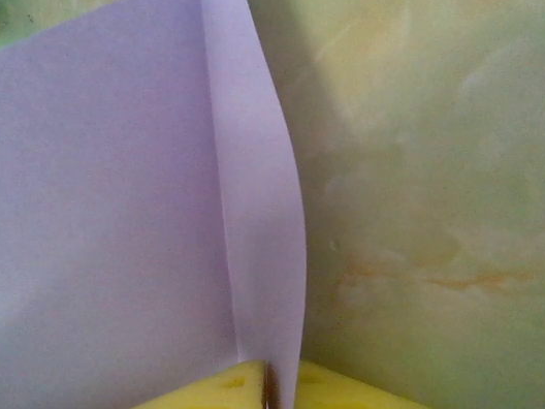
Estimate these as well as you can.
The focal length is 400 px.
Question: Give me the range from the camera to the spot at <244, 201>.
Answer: approximately 8 cm

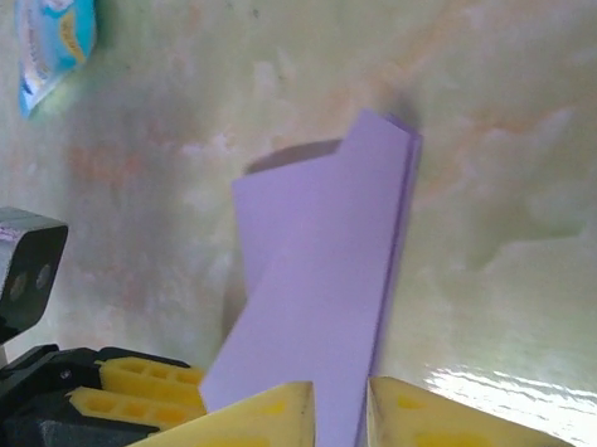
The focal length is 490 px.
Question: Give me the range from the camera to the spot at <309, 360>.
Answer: approximately 16 cm

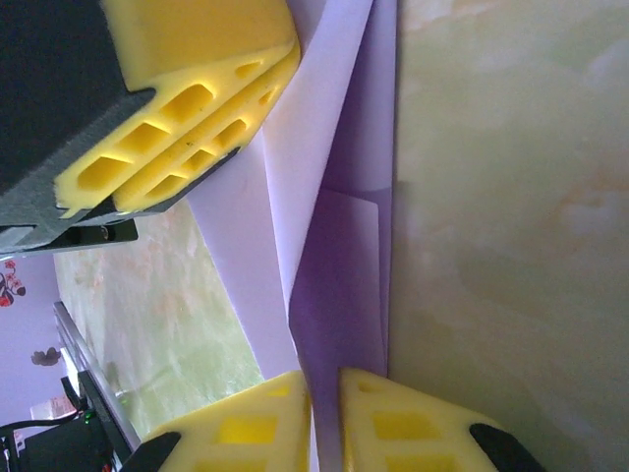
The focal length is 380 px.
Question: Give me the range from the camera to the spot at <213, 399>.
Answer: approximately 17 cm

